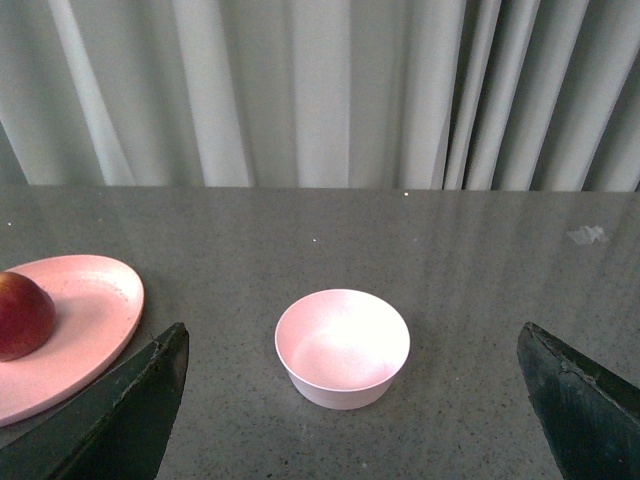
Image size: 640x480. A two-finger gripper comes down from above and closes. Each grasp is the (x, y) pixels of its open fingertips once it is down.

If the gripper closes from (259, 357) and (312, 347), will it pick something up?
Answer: Yes

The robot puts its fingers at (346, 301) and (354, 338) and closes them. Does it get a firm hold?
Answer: Yes

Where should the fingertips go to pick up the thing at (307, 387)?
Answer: [[267, 349], [304, 351]]

